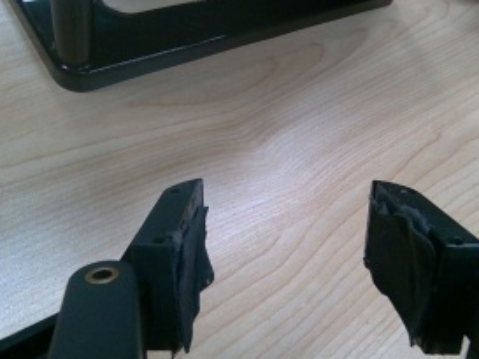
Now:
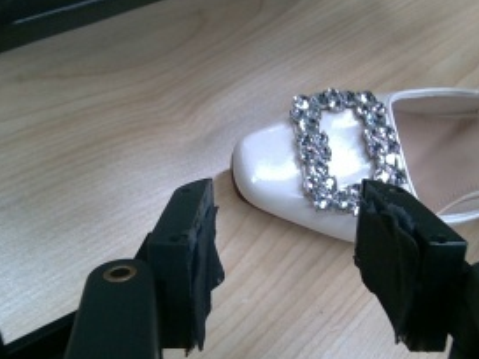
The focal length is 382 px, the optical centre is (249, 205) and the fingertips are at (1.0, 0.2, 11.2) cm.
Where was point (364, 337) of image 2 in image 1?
[403, 348]
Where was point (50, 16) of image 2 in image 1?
[159, 56]
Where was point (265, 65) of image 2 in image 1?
[324, 105]
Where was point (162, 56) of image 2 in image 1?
[241, 93]
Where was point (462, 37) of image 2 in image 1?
out of view
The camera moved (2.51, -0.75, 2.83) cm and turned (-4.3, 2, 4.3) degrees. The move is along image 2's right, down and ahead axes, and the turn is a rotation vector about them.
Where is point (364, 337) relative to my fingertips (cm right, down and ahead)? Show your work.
In image 1: (403, 348)
Lens distortion: small
Corrected for the turn = (403, 348) rotated by (4.3, -2, -4.3) degrees = (393, 304)
Shift in y = 304 - 337 = -33 px
Pixels from centre = 304 - 205 = 99 px
Depth = (focal length × move down - pixels from centre × move ahead) / shift = (382 × (-0.75) - 99 × 2.83) / (-33) = (-286.5 - 280.17) / (-33) = -566.67 / (-33) = 17.2 cm
Right of the camera = (x - centre x) × depth / focal length = (364 - 249) × 17.2 / 382 = 5.2 cm
Down from the camera = (y - centre y) × depth / focal length = (337 - 205) × 17.2 / 382 = 5.9 cm
From the fingertips = (right, down, depth) - fingertips = (5.2, 5.9, 17.2) - (1.0, 0.2, 11.2) = (4.2, 5.7, 6.0) cm
Between the fingers? no
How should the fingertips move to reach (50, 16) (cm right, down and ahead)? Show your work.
In image 1: (159, 56)
Lens distortion: small
Corrected for the turn = (159, 56) rotated by (4.3, -2, -4.3) degrees = (129, 28)
Shift in x = 129 - 50 = 79 px
Pixels from centre = 129 - 249 = -120 px
Depth = (focal length × move right - pixels from centre × move ahead) / shift = (382 × 2.51 - (-120) × 2.83) / 79 = (958.82 - (-339.6)) / 79 = 1298.42 / 79 = 16.4 cm
Right of the camera = (x - centre x) × depth / focal length = (50 - 249) × 16.4 / 382 = -8.5 cm
Down from the camera = (y - centre y) × depth / focal length = (16 - 205) × 16.4 / 382 = -8.1 cm
From the fingertips = (right, down, depth) - fingertips = (-8.5, -8.1, 16.4) - (1.0, 0.2, 11.2) = (-9.5, -8.3, 5.2) cm
Between the fingers? no
